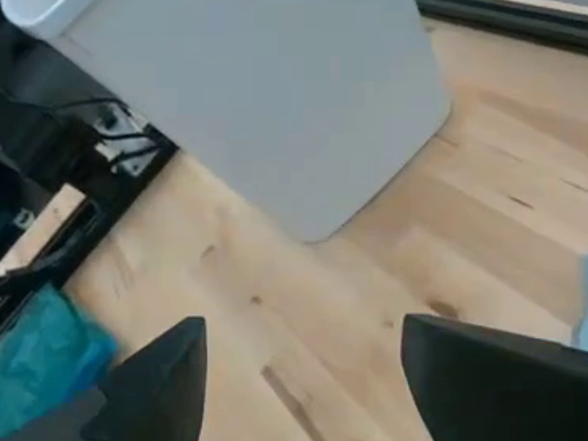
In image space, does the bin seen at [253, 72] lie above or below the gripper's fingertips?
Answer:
Above
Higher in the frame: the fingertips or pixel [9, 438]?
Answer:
The fingertips
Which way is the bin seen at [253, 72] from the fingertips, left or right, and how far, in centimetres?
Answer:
Left: 1.1 cm
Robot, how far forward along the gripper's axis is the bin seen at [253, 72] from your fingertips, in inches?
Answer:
Approx. 10.1 in
